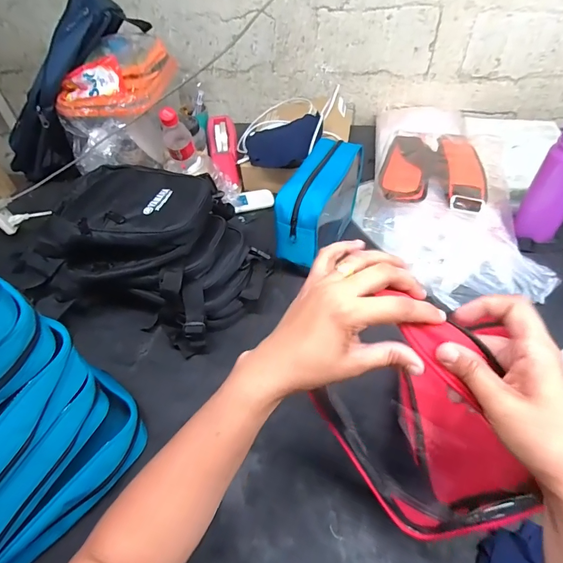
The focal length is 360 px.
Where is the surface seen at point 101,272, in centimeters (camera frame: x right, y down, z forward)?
(-28.1, -1.4, 56.1)

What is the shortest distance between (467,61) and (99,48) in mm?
895

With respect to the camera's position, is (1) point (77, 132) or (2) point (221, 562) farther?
(1) point (77, 132)

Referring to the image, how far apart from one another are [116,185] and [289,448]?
19.27 inches

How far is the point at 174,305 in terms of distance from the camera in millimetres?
551

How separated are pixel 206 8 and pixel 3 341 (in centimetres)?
104.0

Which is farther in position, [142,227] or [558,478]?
[142,227]

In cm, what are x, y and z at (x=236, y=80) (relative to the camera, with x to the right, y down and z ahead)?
(-13.7, -60.9, 110.5)

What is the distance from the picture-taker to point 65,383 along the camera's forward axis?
1.228 ft

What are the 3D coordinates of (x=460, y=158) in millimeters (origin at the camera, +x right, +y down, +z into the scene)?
(371, -254, 764)

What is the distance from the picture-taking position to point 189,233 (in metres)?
0.532

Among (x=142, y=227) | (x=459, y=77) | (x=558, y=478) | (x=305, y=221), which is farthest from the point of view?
(x=459, y=77)

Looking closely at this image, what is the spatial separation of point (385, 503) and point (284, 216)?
1.362ft

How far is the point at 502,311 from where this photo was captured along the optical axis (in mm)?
256

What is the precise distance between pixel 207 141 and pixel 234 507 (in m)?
0.764

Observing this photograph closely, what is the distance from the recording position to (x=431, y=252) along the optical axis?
67.9cm

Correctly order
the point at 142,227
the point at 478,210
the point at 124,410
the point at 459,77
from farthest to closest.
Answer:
the point at 459,77 > the point at 478,210 > the point at 142,227 > the point at 124,410

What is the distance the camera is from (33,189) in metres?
0.749

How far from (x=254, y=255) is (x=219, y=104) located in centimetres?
77.5

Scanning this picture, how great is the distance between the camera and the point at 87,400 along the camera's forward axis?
0.409 metres

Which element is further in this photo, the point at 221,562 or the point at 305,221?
the point at 305,221

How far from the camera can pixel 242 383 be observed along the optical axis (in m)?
0.275

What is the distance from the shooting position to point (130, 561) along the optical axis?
0.252 metres
